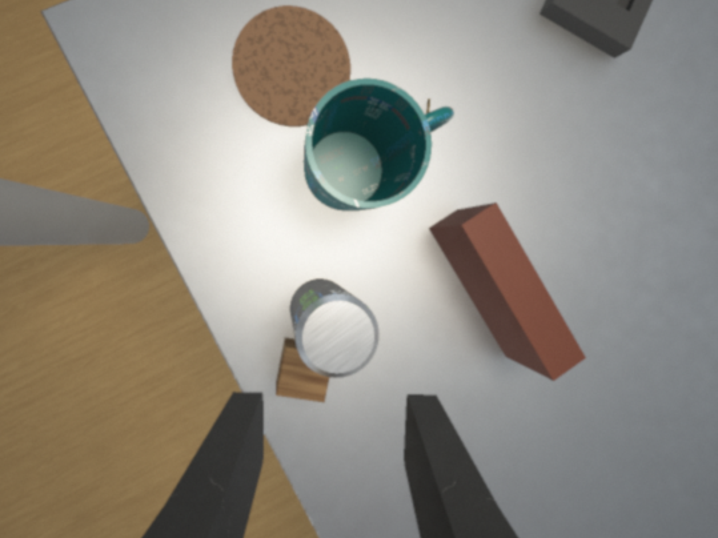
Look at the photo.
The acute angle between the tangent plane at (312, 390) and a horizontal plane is 0 degrees.
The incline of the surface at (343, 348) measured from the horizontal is 0 degrees.
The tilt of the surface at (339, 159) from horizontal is 0 degrees.
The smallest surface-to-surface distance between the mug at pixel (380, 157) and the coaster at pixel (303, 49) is 1.1 centimeters.
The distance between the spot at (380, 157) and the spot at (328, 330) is 19.4 centimeters.
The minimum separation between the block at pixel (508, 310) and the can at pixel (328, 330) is 9.8 centimeters.
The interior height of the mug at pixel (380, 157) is 11.2 centimeters.
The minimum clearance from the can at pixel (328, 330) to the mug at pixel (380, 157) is 5.7 centimeters.
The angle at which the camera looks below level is 79 degrees.
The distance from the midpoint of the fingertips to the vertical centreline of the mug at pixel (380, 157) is 11.7 centimeters.
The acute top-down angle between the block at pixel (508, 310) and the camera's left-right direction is 58 degrees.
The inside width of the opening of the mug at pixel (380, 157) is 7.7 centimeters.
